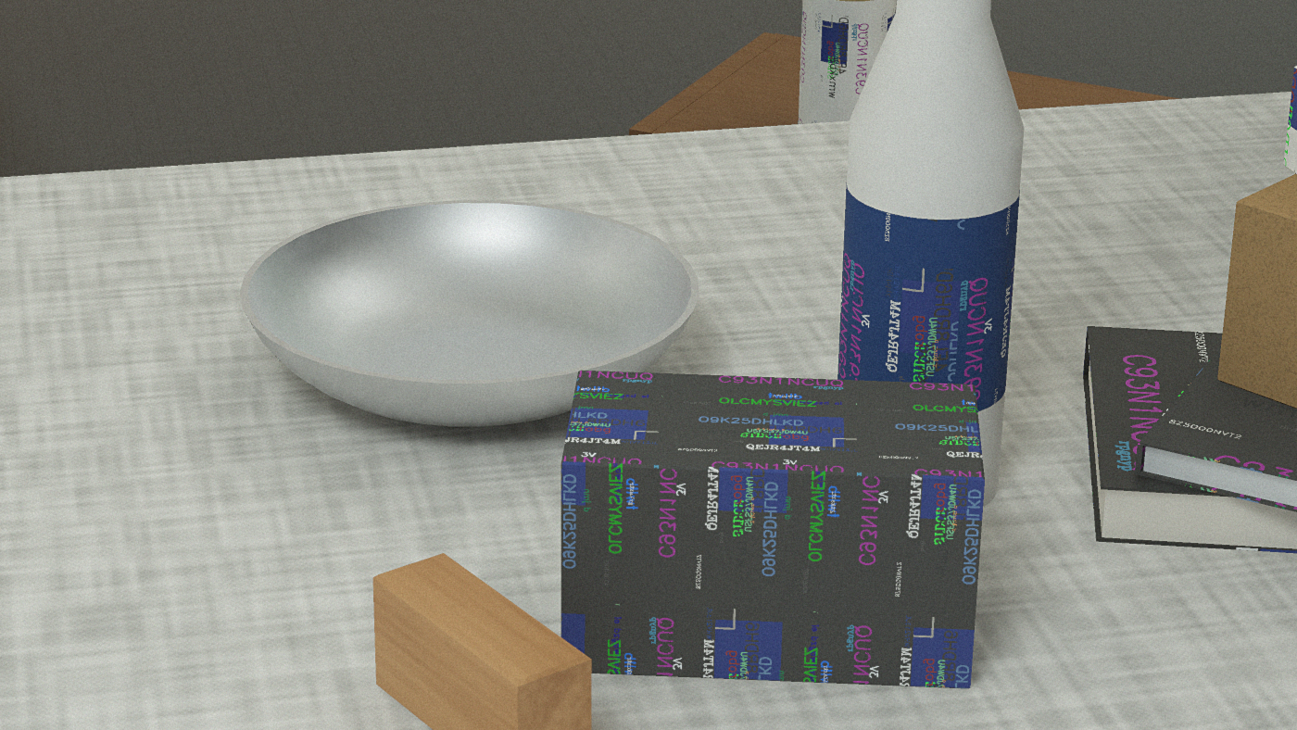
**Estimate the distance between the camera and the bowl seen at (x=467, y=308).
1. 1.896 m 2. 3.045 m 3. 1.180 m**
3

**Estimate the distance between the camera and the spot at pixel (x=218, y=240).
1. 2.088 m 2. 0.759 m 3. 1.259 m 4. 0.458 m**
3

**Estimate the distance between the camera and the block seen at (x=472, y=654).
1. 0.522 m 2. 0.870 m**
2

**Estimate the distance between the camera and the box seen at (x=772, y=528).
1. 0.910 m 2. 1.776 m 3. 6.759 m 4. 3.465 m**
1

